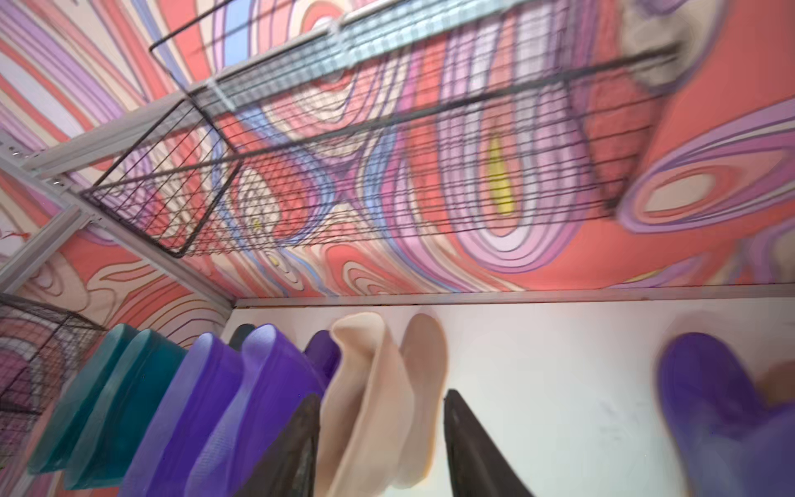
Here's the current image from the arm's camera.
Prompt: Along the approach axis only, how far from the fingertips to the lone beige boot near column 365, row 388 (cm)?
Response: approximately 11.4 centimetres

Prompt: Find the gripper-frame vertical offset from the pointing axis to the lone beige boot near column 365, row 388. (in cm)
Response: 13.6 centimetres down

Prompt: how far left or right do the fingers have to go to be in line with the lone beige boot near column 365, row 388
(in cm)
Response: 1.9 centimetres left

